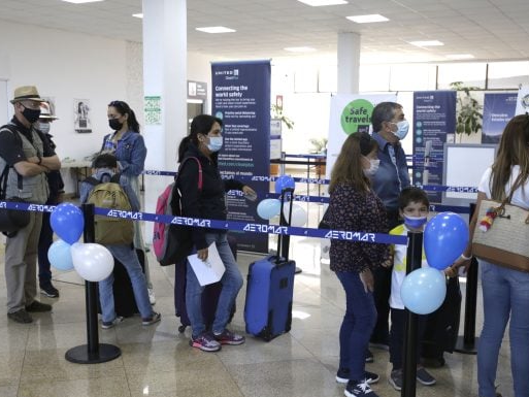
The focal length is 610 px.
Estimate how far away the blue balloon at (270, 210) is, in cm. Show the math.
Edges: (256, 209), (280, 209)
Actual size ≈ 17.3 cm
Size in the image = 280 - 256 = 24 px
Distance = focal length * actual size / size in the image = 610 * 17.3 / 24 = 439.7 cm
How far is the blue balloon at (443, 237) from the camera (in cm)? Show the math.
Edges: (443, 212), (443, 270)
Actual size ≈ 24.6 cm
Size in the image = 270 - 212 = 58 px
Distance = focal length * actual size / size in the image = 610 * 24.6 / 58 = 258.7 cm
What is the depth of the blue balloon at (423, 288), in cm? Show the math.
Edges: (424, 266), (424, 315)
Actual size ≈ 20.5 cm
Size in the image = 315 - 266 = 49 px
Distance = focal length * actual size / size in the image = 610 * 20.5 / 49 = 255.2 cm
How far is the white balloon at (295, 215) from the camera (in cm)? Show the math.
Edges: (295, 202), (295, 226)
Actual size ≈ 18.6 cm
Size in the image = 226 - 202 = 24 px
Distance = focal length * actual size / size in the image = 610 * 18.6 / 24 = 472.8 cm
